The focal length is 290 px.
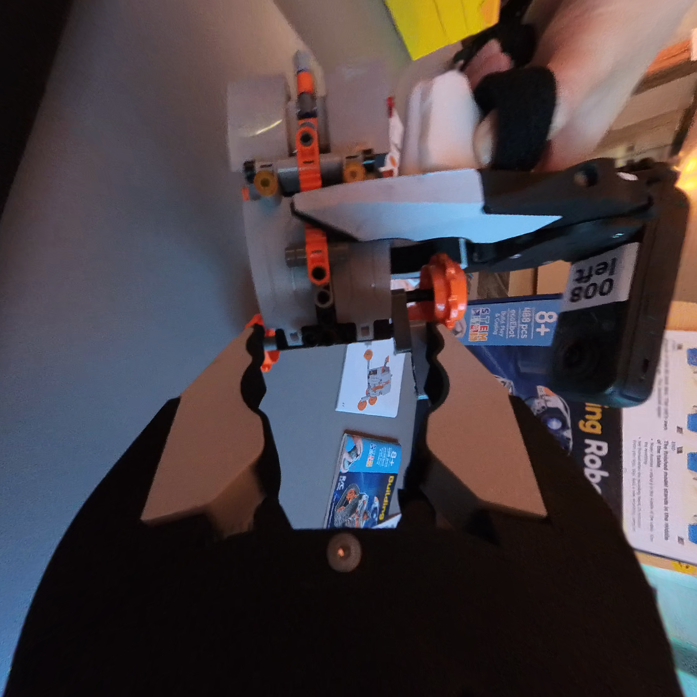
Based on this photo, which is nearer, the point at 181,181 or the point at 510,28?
the point at 510,28

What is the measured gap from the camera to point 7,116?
0.114m

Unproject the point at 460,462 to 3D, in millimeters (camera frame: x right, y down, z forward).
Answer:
(27, 27, 69)

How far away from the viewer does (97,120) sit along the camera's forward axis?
143 mm

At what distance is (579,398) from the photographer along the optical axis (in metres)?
0.150

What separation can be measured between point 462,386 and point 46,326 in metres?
0.177

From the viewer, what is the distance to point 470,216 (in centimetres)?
10.4

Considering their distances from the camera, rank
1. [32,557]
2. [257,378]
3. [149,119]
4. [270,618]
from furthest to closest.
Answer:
[149,119] > [32,557] > [257,378] > [270,618]

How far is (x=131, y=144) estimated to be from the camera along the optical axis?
154 mm

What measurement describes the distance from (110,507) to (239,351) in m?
0.059

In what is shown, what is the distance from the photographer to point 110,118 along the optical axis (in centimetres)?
14.7

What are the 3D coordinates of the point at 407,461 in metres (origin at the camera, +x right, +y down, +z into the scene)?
(0.083, 0.161, 0.415)

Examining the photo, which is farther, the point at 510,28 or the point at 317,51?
the point at 317,51

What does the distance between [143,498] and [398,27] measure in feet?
1.740

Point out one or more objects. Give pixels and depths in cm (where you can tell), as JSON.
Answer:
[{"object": "small orange wheel", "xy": [270, 359]}, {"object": "blue box", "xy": [528, 362], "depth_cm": 35.5}, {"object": "grey tabletop", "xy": [113, 188], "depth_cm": 14.9}, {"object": "booklet", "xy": [367, 479], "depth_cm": 32.9}, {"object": "grey-and-orange brick robot model", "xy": [301, 245], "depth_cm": 11.3}, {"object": "small leaflet", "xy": [371, 377], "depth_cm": 33.6}]

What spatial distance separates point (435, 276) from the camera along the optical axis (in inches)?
5.26

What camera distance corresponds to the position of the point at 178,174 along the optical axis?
0.172 meters

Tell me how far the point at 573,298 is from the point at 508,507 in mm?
155
